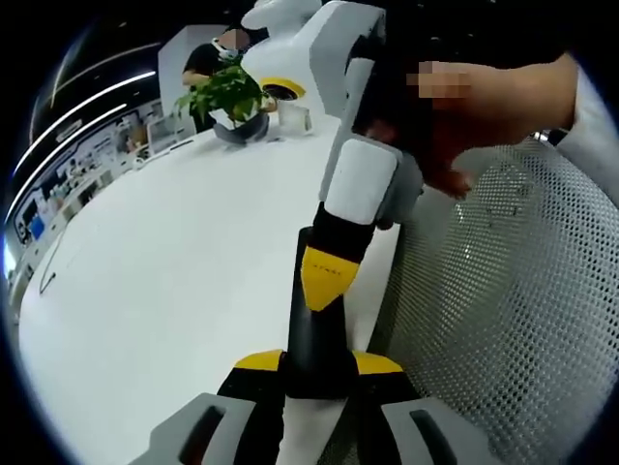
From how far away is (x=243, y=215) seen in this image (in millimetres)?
250

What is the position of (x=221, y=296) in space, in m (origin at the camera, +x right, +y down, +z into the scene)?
(-0.086, 0.042, 0.162)

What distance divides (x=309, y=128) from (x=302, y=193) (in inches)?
16.39

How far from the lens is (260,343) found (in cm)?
13.3

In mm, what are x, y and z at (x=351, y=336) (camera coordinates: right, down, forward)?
(23, 62, 136)

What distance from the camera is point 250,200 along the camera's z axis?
0.278m

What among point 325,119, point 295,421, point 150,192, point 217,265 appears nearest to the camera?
point 295,421

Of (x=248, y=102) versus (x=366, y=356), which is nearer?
(x=366, y=356)

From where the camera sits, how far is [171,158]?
537 mm

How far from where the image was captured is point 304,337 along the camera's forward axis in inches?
4.45

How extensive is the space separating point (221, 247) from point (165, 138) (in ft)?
9.606

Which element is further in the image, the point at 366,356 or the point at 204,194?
the point at 204,194

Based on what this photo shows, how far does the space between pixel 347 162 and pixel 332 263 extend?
4.4 cm

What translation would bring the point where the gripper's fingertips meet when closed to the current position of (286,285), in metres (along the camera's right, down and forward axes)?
(-0.026, -0.020, 0.047)

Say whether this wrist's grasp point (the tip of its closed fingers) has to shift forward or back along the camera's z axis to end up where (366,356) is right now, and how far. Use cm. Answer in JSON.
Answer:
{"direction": "back", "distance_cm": 3.2}

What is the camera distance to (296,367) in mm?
100

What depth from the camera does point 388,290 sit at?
0.177 m

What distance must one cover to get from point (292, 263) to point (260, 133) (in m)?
0.510

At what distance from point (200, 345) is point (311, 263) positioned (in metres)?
0.118

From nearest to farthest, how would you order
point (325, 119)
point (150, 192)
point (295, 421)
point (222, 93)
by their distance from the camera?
point (295, 421) → point (150, 192) → point (222, 93) → point (325, 119)

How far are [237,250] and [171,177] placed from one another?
38.2 cm

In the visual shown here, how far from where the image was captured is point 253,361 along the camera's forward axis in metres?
0.084

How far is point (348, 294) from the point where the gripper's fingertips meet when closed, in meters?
0.049

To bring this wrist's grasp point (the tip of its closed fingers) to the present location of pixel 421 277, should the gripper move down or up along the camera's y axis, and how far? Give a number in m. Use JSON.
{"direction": "up", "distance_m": 0.025}

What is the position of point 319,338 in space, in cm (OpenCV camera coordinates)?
(0.0, 5.2, 11.2)

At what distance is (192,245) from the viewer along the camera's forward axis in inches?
8.28

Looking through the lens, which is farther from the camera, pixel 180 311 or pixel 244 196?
pixel 244 196
